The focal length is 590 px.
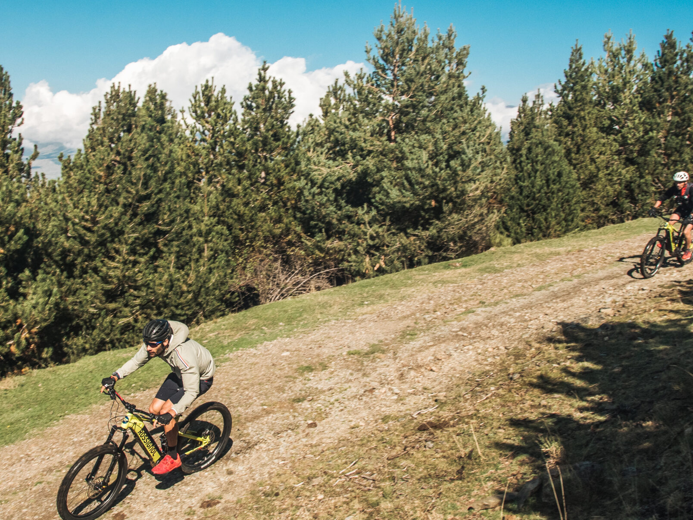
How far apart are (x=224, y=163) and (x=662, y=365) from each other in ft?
58.2

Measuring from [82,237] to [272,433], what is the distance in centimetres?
902

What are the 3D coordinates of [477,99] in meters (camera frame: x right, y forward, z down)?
(7.01, 32.27, -8.72)

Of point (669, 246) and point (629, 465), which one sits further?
point (669, 246)

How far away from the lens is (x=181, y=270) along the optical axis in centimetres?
1669

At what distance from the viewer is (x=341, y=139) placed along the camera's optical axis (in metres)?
25.1

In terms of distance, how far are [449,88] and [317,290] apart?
11.9 meters

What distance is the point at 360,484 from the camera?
720cm

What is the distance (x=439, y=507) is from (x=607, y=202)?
26.4 m

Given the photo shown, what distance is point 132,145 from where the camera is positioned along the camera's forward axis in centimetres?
1582

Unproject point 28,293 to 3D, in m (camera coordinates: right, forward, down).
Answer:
(-7.44, 13.23, 0.79)

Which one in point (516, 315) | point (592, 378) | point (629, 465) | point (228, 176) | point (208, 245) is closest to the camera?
point (629, 465)

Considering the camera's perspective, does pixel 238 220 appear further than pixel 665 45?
No

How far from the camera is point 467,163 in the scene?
23308mm

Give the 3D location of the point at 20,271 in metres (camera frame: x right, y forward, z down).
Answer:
(-8.10, 14.04, 0.29)

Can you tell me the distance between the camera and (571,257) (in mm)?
19076

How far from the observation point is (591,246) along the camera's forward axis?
2062 cm

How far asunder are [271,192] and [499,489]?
18.4 m

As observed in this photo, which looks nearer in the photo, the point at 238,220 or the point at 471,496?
the point at 471,496

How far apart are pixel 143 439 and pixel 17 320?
25.0 ft

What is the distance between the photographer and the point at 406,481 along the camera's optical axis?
23.3 feet

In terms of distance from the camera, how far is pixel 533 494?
6.22 m

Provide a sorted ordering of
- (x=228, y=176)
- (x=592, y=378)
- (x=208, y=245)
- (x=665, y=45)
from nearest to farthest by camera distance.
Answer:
1. (x=592, y=378)
2. (x=208, y=245)
3. (x=228, y=176)
4. (x=665, y=45)
